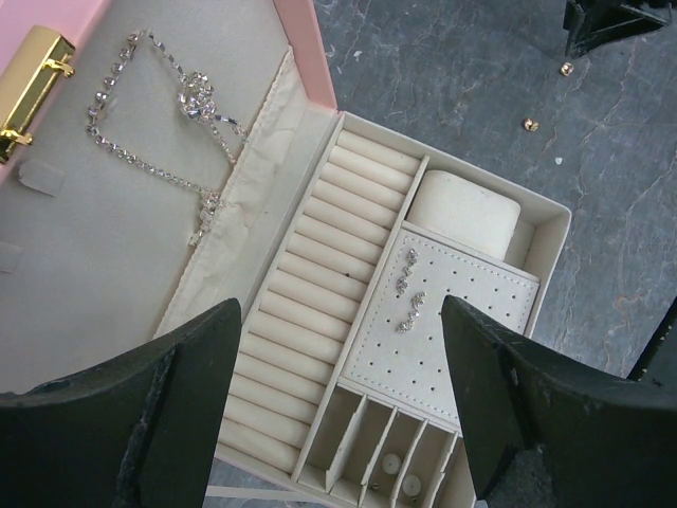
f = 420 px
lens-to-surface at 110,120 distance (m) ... 0.133
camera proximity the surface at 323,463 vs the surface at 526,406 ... surface at 526,406
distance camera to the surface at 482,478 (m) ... 0.106
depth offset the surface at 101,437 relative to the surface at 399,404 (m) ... -0.185
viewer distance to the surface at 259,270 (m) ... 0.254
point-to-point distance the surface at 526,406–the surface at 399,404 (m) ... 0.178
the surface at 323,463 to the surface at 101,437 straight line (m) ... 0.213
